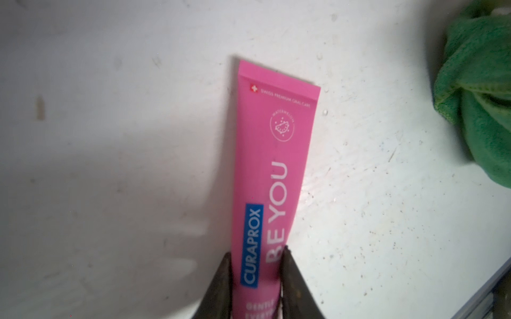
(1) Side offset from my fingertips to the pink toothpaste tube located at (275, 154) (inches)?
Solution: 0.4 inches right
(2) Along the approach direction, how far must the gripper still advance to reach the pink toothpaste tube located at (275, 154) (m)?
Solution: 0.014 metres
